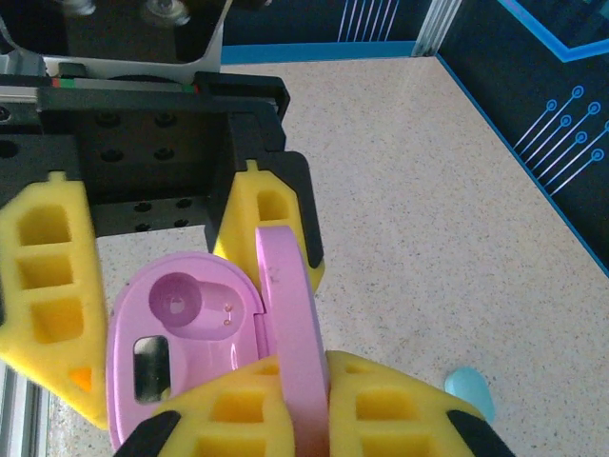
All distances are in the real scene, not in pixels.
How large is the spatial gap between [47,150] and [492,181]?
629mm

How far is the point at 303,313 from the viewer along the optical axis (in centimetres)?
7.3

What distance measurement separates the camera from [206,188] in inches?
5.83

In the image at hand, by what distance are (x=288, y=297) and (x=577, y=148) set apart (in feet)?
2.183

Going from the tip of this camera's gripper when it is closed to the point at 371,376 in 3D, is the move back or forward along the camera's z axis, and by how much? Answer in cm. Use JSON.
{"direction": "back", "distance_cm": 1.9}

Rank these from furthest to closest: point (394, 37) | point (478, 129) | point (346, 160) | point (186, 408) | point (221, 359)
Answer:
1. point (394, 37)
2. point (478, 129)
3. point (346, 160)
4. point (221, 359)
5. point (186, 408)

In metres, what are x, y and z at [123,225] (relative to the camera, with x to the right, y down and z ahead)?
(-0.071, -0.003, 0.144)

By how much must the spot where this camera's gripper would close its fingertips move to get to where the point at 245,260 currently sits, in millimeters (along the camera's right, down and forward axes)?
(-20, -26, 21)

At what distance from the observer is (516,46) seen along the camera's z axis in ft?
2.116

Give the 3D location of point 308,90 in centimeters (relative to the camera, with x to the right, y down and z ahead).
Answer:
(0.5, -24.9, 65.5)

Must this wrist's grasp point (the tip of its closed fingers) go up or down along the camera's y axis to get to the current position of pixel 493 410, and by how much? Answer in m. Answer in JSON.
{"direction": "down", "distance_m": 0.149}

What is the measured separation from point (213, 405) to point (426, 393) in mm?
38

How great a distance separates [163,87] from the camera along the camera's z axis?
0.118 metres

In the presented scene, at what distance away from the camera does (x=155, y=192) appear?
0.140 meters

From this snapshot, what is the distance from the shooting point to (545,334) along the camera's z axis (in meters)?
0.462

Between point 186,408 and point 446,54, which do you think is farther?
point 446,54

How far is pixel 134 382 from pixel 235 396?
1.24 inches

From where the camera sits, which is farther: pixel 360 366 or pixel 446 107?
pixel 446 107

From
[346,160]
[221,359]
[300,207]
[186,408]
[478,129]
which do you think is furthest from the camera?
[478,129]

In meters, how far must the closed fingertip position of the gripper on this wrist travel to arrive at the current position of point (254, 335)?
0.018

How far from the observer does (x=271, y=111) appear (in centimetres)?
12.8

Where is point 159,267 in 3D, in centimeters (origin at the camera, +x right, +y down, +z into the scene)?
(-3.8, 0.9, 9.6)

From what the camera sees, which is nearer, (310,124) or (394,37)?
(310,124)

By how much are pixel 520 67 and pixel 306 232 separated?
702 mm

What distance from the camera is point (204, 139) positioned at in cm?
12.6

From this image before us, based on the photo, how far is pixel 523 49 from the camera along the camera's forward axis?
2.073 feet

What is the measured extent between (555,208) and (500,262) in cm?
18.1
